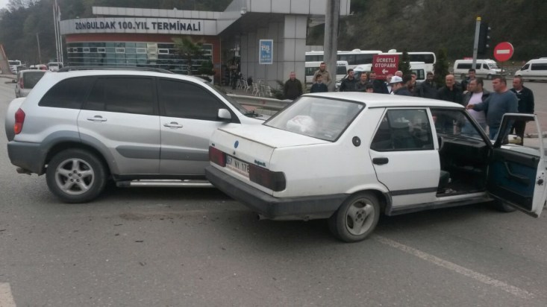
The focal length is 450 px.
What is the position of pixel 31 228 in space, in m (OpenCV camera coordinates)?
(-2.61, 0.81, 4.88)

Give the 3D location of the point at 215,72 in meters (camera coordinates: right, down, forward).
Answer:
(-4.66, -6.48, 36.16)

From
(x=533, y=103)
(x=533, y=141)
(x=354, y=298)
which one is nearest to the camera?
(x=354, y=298)

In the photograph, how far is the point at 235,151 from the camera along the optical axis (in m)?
4.77

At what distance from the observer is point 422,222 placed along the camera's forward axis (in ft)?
18.2

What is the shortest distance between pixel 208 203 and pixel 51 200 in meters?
2.05

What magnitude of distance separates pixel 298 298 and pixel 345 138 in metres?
1.66

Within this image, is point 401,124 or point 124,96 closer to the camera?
point 401,124

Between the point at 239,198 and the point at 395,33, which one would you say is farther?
the point at 395,33

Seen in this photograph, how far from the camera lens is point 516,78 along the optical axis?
9500mm

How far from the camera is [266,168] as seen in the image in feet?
13.8

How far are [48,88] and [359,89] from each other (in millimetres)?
8316

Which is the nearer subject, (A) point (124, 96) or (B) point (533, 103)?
(A) point (124, 96)

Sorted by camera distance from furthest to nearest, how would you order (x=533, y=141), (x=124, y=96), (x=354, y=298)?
(x=533, y=141)
(x=124, y=96)
(x=354, y=298)

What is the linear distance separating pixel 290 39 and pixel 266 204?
1938cm

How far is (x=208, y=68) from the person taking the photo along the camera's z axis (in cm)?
3425

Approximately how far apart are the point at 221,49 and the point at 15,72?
49.3 m

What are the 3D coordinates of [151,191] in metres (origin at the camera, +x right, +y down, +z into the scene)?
(-1.74, 0.55, 6.46)

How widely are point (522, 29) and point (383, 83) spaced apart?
174ft

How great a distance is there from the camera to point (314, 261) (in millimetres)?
4270

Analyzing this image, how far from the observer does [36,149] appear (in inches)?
217

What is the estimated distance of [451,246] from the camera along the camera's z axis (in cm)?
476

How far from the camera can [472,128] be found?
5.63 meters
